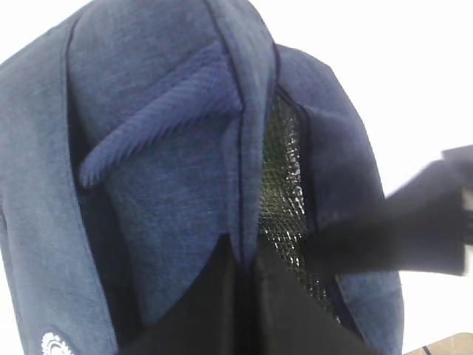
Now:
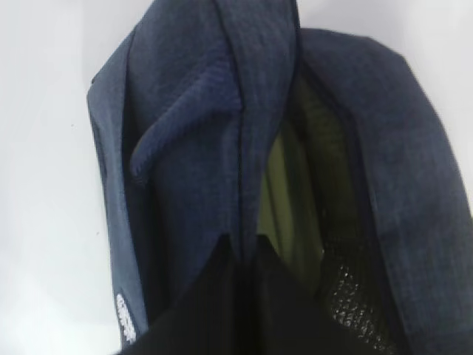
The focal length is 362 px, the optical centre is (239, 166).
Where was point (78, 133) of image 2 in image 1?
out of view
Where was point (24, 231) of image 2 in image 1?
out of view
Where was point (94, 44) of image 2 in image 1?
out of view
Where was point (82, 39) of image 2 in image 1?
out of view
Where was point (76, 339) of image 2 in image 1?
out of view
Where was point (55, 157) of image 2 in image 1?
out of view
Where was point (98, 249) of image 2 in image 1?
out of view
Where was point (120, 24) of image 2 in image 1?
out of view
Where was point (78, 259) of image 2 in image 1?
out of view
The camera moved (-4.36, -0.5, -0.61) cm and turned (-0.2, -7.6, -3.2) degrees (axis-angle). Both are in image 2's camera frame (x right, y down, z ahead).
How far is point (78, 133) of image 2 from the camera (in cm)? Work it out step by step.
Match in image 1: out of view, so can't triangulate
Depth ≈ 24.9 cm
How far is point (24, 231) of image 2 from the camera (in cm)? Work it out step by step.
Match in image 1: out of view, so can't triangulate
Depth ≈ 24.5 cm
